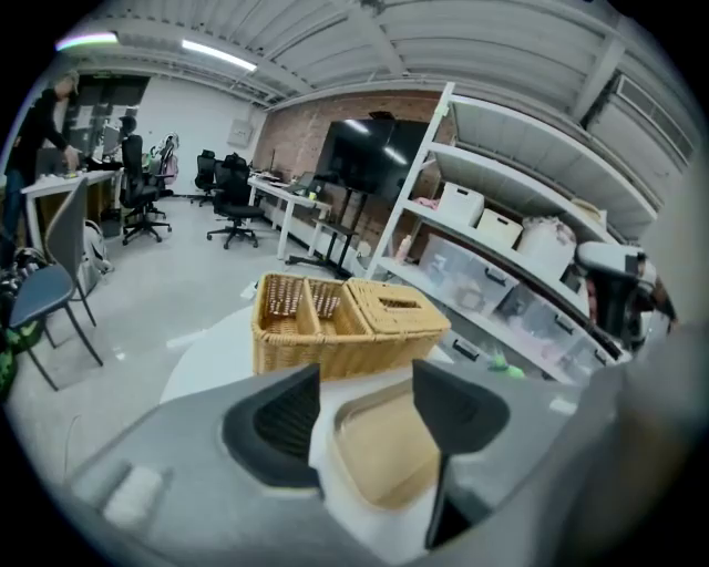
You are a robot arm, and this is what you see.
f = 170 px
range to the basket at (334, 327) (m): 0.3
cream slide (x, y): no cream slide visible
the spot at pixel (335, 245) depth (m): 2.1
